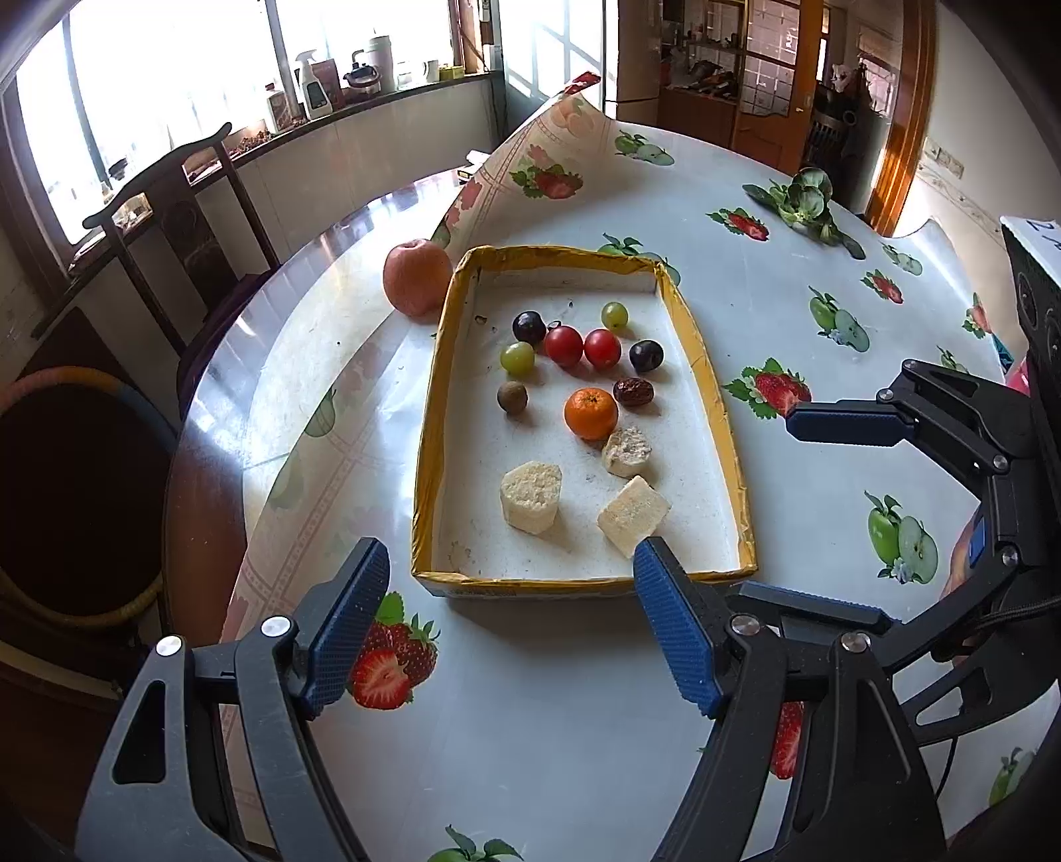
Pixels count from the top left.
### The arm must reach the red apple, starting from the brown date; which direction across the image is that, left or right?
left

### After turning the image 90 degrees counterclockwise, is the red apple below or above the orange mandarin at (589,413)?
below

